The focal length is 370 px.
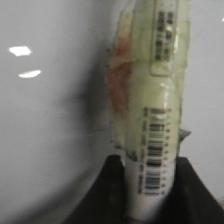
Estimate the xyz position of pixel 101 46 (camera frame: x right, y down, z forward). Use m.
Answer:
(-0.004, -0.023, 0.128)

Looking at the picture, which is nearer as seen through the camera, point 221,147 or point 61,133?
point 61,133

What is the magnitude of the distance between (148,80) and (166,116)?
11mm

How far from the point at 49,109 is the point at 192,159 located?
0.229ft

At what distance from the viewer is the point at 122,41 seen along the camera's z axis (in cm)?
10.8

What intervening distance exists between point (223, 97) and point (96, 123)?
62 mm

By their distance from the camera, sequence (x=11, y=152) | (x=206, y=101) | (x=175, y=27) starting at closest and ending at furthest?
(x=175, y=27)
(x=11, y=152)
(x=206, y=101)

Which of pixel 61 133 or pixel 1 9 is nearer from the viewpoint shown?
pixel 1 9

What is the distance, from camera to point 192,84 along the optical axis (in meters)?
0.15

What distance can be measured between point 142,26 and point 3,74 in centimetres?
4.8

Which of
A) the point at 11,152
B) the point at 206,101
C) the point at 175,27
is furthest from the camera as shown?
the point at 206,101

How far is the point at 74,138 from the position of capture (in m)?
0.14

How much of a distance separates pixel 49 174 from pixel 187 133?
0.06m

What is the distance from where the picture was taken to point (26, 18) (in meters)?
0.12

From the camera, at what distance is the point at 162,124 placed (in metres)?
0.10

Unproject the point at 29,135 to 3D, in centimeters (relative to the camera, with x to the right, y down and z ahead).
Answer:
(-2.8, 0.8, 13.0)

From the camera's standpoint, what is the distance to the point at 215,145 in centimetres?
16.5

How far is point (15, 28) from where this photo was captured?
4.53 inches

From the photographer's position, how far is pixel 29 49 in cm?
11.8

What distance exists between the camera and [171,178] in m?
0.10

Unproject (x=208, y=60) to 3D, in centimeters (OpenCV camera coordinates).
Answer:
(4.1, -2.2, 15.3)

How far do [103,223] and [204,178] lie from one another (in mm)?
99

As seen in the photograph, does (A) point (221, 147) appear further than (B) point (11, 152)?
Yes
